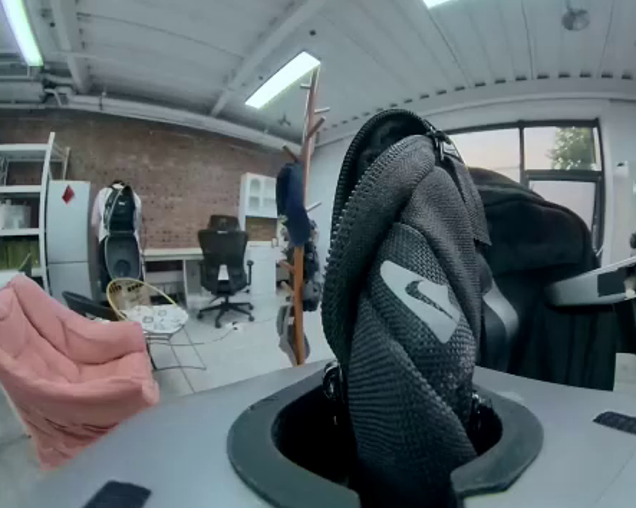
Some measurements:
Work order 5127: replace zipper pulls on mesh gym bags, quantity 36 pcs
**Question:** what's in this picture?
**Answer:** A dark mesh Nike bag stands in an opening in a grey surface, with a room of chairs, shelves and a coat rack behind it.

**Question:** Give me the range from the camera to point (221,204). Use m.
**Answer:** About 3.44 meters.

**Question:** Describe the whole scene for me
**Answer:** A dark mesh bag with a Nike swoosh sits up close in a dark-rimmed opening in a grey surface. Behind it is a room with a pink padded chair, a black office chair, a wooden coat rack and white shelving. The back wall is brick, and there are windows on the right.

**Question:** Give the depth of the rack at (297,293) relative to the camera. Use m.
**Answer:** About 0.80 meters.

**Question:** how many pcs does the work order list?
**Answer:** The work order lists 36 pcs.

**Question:** how far away is point (537,116) from point (302,182)
Use m.
**Answer:** About 2.65 meters.

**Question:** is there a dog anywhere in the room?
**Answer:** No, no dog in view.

**Question:** How far is it from point (296,88) over to the rack at (297,293) (m)?
**Answer:** About 2.77 meters.

